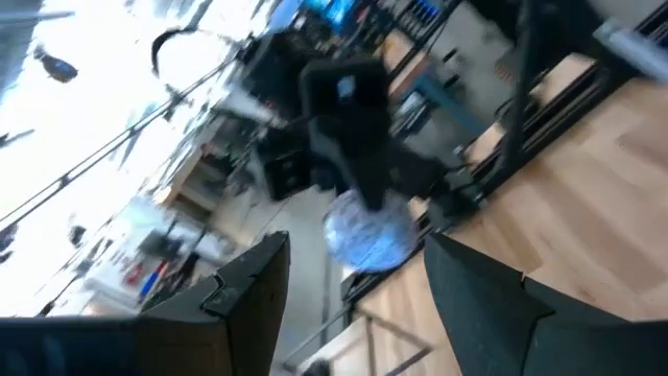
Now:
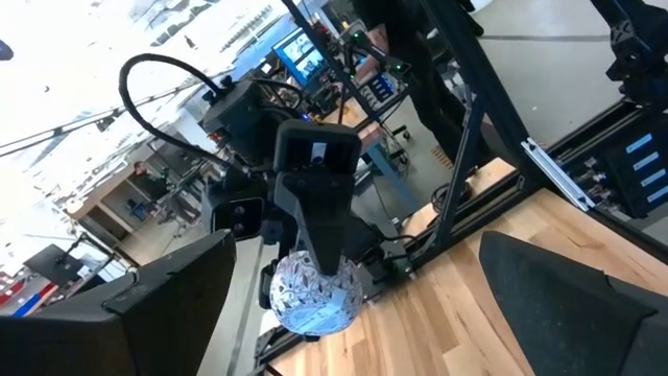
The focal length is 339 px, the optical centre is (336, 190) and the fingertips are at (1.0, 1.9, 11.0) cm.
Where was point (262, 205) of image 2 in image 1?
[307, 156]
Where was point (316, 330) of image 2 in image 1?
[377, 264]
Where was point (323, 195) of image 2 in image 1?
[359, 133]
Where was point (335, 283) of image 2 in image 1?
[383, 217]
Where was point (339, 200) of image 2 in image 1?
[378, 134]
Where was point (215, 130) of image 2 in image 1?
[251, 89]
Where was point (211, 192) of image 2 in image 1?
[257, 153]
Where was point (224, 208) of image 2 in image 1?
[273, 165]
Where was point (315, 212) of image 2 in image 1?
[354, 151]
